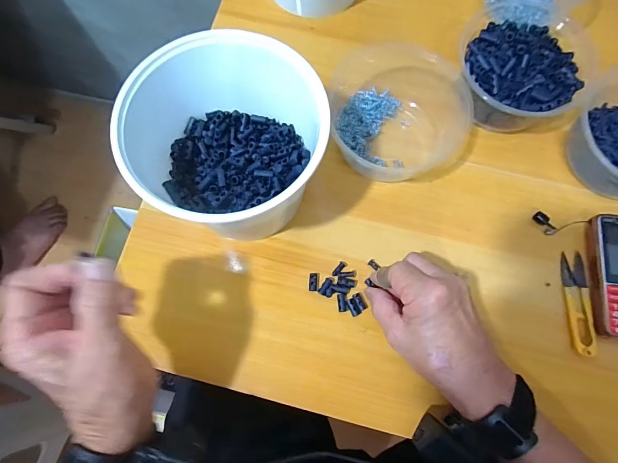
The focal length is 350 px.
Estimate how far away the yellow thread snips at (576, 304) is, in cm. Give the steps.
Opposite edges: (574, 253), (591, 357)
Real span ≈ 10.7 cm
Span in the image = √((591 − 574)² + (357 − 253)²) = 105 px
Distance from the camera = focal length × real span / span in the image = 350 × 10.7 / 105 = 35.7 cm
